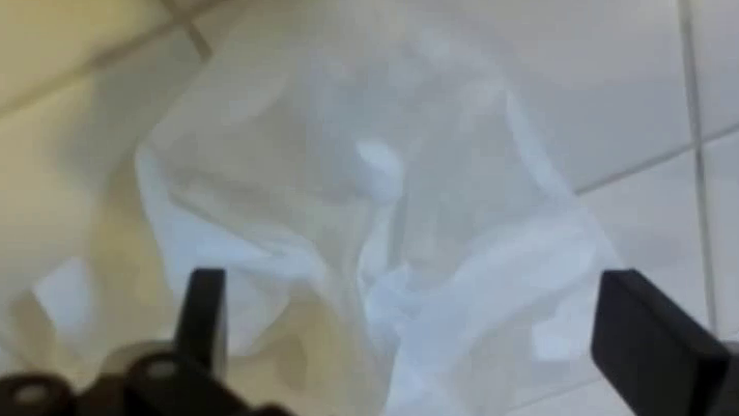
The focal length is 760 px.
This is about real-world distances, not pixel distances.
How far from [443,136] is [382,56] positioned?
3.1 centimetres

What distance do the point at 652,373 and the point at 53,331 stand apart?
0.18 m

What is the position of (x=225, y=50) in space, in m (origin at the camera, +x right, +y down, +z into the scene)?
(-0.035, -0.038, 0.183)

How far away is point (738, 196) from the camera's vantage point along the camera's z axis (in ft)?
0.86

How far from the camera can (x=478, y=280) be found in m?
0.24

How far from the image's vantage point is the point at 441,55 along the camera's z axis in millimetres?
197

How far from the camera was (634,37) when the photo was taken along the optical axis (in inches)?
8.14

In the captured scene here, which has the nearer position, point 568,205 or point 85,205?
point 85,205

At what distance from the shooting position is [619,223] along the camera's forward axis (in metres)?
0.26

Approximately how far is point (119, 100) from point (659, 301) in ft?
0.42

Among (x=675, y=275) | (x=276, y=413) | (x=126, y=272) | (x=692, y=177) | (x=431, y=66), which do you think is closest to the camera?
(x=276, y=413)

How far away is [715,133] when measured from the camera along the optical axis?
0.24m

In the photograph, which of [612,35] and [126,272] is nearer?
[612,35]

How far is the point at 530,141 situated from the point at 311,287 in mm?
75

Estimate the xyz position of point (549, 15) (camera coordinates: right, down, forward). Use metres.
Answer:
(0.044, -0.048, 0.196)

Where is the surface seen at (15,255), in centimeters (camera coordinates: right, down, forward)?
(-10.3, 1.4, 21.2)

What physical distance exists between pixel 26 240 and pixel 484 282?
14.0 cm

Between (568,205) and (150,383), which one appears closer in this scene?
(150,383)

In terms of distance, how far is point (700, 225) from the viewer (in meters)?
0.27

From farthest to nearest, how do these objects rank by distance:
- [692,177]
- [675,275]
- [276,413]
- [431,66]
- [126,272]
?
1. [675,275]
2. [692,177]
3. [126,272]
4. [431,66]
5. [276,413]

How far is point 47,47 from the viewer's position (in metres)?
0.17

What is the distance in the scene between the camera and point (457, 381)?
0.881 feet

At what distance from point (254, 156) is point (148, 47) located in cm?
4.0
